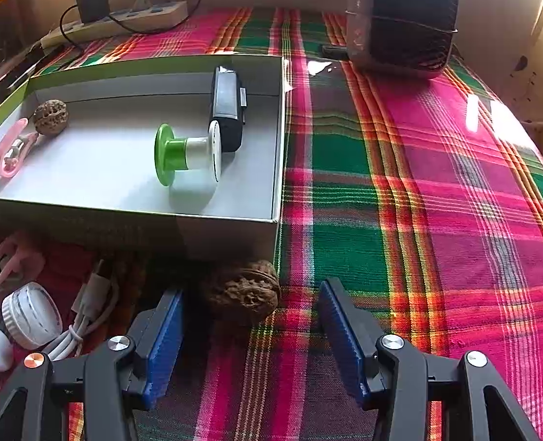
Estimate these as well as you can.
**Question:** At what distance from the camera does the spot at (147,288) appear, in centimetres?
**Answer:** approximately 12.5 centimeters

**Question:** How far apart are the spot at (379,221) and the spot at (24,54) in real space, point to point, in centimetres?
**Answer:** approximately 66.7 centimeters

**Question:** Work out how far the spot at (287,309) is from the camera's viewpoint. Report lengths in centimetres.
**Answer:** approximately 12.4 centimeters

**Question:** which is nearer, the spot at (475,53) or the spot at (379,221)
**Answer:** the spot at (379,221)

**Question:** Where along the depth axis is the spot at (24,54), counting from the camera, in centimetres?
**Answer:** approximately 36.9 centimeters

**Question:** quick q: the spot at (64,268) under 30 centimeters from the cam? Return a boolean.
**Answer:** true

